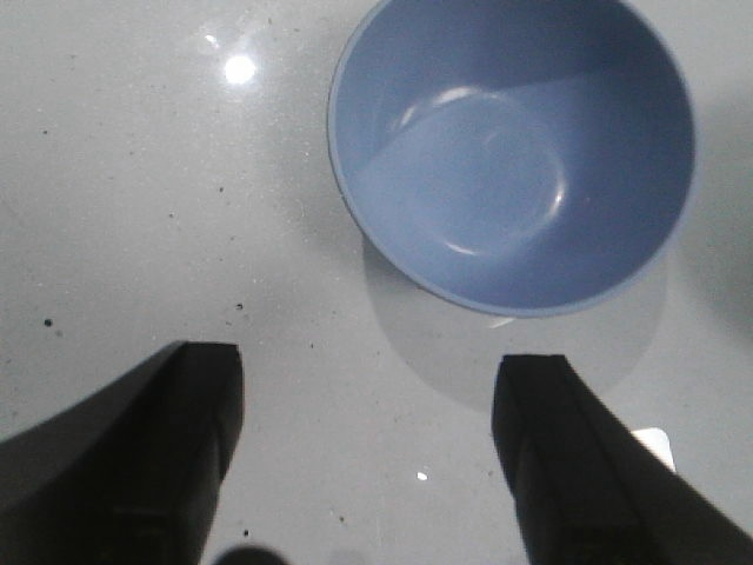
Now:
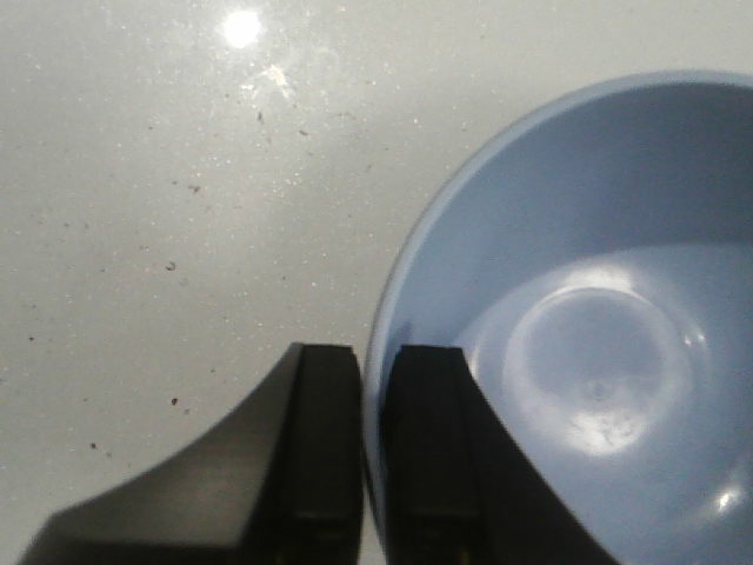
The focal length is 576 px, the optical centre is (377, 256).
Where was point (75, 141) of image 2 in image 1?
[158, 39]
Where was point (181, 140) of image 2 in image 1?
[223, 37]
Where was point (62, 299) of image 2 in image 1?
[153, 131]
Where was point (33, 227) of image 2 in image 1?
[133, 90]
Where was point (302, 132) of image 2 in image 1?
[298, 30]
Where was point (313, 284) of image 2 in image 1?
[307, 120]
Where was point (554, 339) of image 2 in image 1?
[457, 145]
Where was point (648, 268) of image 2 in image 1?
[512, 99]
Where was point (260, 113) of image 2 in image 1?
[271, 20]
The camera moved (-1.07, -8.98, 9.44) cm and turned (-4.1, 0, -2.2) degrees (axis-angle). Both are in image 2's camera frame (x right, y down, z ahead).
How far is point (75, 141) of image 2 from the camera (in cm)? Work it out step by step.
Same point in image 1: (158, 39)
Lens distortion: small
With the camera's turn undone = (158, 39) rotated by (4.1, 0, 2.2) degrees = (161, -18)
Shift in y = -18 − 141 = -159 px
Pixels from centre = -18 − 256 = -274 px
Depth = (focal length × move down − pixels from centre × move ahead) / shift = (576 × (-8.98) − (-274) × 9.44) / (-159) = (-5172.48 − (-2586.56)) / (-159) = -2585.92 / (-159) = 16.3 cm
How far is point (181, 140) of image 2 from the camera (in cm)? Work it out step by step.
Same point in image 1: (223, 37)
Lens distortion: small
With the camera's turn undone = (223, 37) rotated by (4.1, 0, 2.2) degrees = (228, -18)
Shift in y = -18 − 140 = -158 px
Pixels from centre = -18 − 256 = -274 px
Depth = (focal length × move down − pixels from centre × move ahead) / shift = (576 × (-8.98) − (-274) × 9.44) / (-158) = (-5172.48 − (-2586.56)) / (-158) = -2585.92 / (-158) = 16.4 cm
